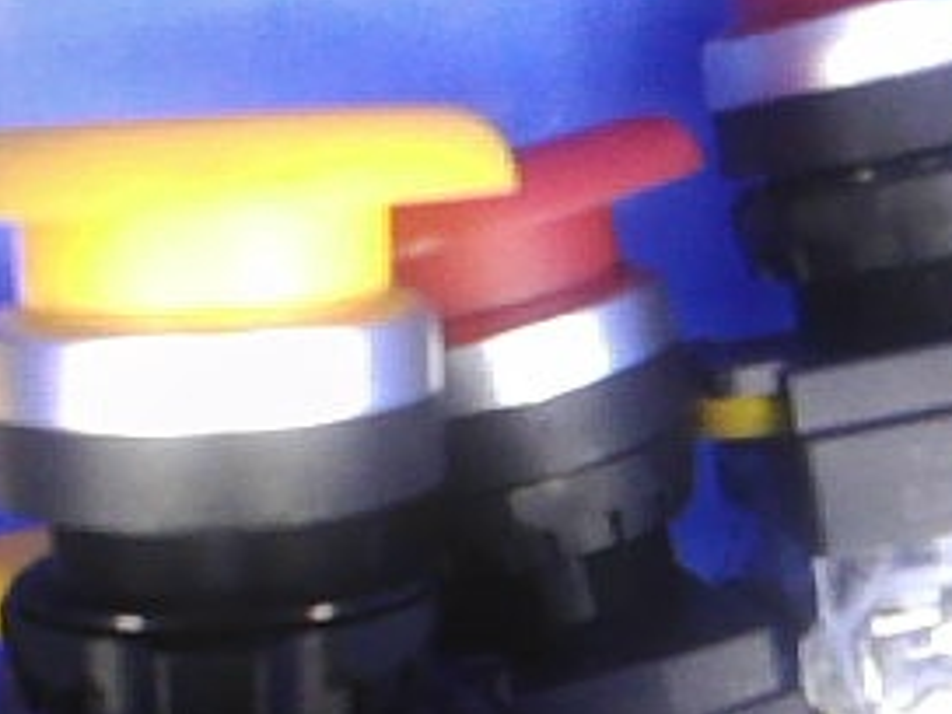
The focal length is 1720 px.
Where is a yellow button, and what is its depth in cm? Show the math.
Position in the image: (246, 218)
Opposite edges: (198, 119), (207, 322)
Size in pixels = √((207 − 198)² + (322 − 119)²) = 203 px
Real size ≈ 1.2 cm
Depth = focal length × real size ÷ size in pixels = 1720 × 1.2 ÷ 203 = 10.2 cm
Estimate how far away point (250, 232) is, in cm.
10.1
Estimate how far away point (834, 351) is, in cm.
13.3
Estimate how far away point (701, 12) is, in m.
0.16
